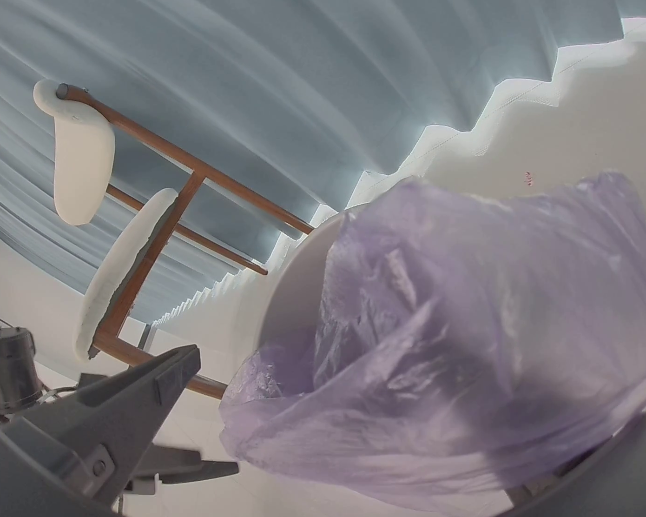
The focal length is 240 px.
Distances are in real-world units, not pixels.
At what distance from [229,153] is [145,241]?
0.37m

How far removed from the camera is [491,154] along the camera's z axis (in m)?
0.39

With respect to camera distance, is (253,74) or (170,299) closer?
(253,74)

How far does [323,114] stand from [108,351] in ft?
1.86

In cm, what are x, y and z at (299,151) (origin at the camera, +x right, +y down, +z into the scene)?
(-5.7, -25.7, 54.5)

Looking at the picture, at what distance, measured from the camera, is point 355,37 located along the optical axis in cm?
34.8

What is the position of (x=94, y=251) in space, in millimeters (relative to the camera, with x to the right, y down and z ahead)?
(-1459, 0, 1166)

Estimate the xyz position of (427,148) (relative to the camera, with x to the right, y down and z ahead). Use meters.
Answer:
(0.266, -0.271, 0.540)

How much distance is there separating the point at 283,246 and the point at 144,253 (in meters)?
0.50

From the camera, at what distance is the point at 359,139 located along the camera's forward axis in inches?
18.81

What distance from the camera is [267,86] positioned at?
1.450 ft

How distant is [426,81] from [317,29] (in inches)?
9.16

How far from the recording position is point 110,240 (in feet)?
3.23

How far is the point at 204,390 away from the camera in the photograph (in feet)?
1.17

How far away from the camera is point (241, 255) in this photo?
0.86 m

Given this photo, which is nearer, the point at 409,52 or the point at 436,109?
the point at 409,52

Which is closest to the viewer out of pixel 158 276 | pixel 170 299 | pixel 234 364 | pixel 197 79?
pixel 197 79

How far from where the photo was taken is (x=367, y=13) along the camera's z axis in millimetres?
282

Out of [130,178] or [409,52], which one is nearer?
[409,52]

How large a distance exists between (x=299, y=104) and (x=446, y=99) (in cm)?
31.3

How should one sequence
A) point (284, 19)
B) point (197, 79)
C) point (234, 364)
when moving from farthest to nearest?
point (234, 364) → point (197, 79) → point (284, 19)

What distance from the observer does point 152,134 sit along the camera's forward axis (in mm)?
383

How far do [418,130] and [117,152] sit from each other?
836 millimetres
